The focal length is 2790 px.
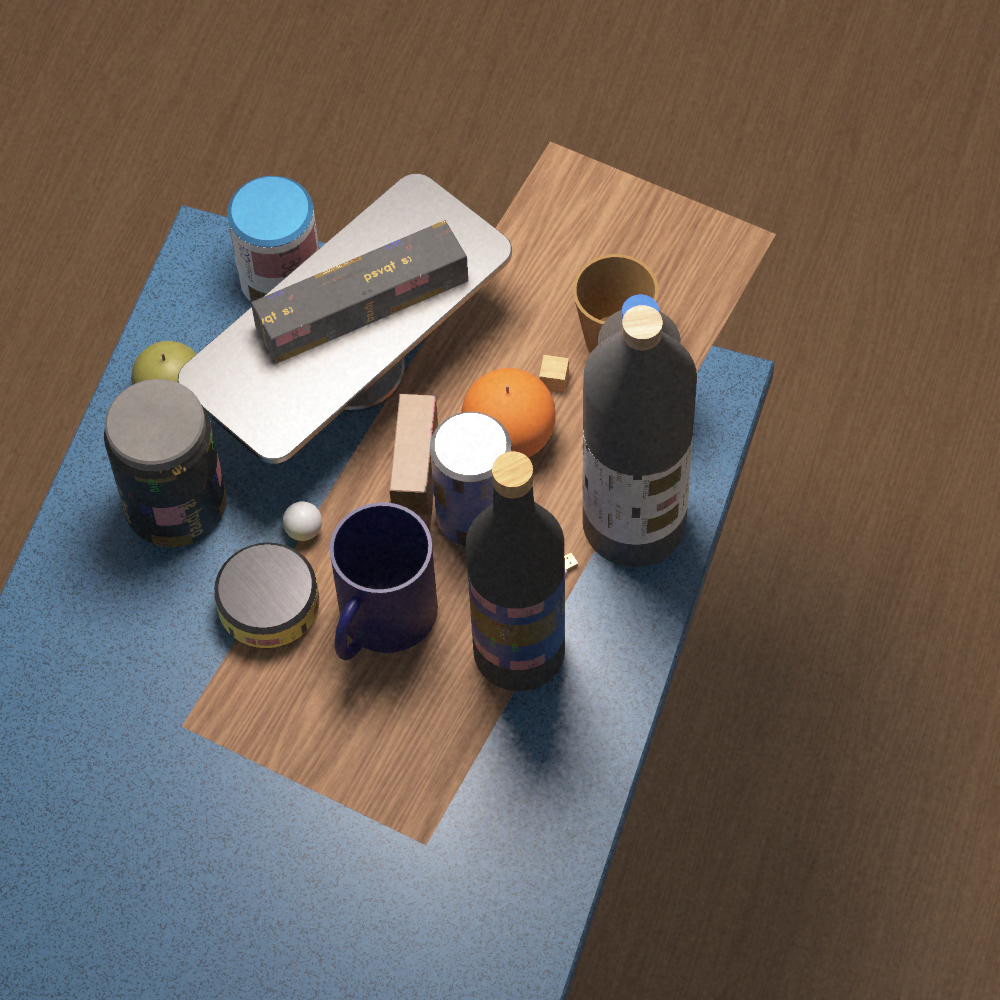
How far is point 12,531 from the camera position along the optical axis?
10.904 feet

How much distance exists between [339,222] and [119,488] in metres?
1.277

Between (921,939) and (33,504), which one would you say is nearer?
(921,939)

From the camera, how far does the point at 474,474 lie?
224.7 cm

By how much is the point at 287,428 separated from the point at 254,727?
0.812ft

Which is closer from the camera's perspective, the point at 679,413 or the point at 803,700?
the point at 679,413

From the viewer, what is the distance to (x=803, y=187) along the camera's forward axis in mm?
3539

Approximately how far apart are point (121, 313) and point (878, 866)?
3.800 feet

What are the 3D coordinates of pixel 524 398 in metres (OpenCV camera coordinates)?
(0.021, -0.085, 2.339)

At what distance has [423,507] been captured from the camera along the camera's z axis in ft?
7.615

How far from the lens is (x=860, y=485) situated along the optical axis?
10.917 feet

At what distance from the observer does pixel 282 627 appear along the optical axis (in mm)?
2284

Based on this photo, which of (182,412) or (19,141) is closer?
(182,412)

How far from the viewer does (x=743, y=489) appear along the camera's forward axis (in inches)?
131.05

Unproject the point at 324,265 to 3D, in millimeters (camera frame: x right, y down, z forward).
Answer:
(-150, -200, 2383)

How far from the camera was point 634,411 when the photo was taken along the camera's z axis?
2.130m

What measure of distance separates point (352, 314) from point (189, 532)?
0.228m
